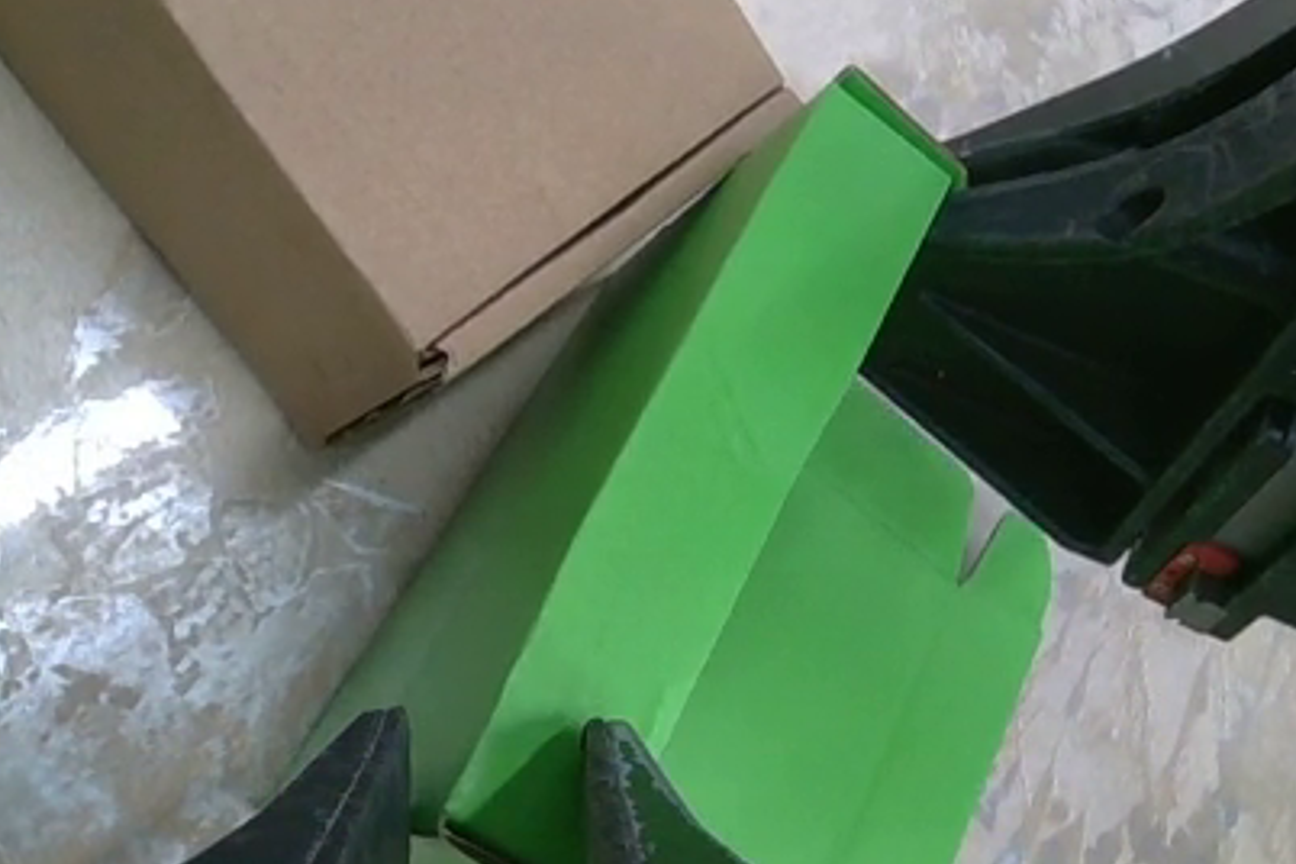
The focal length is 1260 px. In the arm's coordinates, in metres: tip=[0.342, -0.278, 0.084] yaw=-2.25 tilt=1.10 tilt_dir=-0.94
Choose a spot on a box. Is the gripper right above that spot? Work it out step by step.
Box: pixel (382, 24)
Going straight down, the gripper lands at: (493, 740)
Error right in the image ≈ -0.011 m
Error up in the image ≈ 0.101 m
Image right, in the arm's axes = (cos(yaw), sin(yaw)) = (cos(-2.25), sin(-2.25)) = (-0.628, -0.778)
Image up, in the arm's axes = (-sin(yaw), cos(yaw)) = (0.778, -0.628)
Move = error right × image right + error up × image up = -0.011 × (-0.628, -0.778) + 0.101 × (0.778, -0.628) = (0.085, -0.055) m
New position = tip + move = (0.342, -0.278) + (0.085, -0.055) = (0.427, -0.333) m
Length of the move = √(0.085² + (-0.055)²) = 0.101 m
Lined up (within 0.02 m)? 0.101 ≥ 0.02, so no
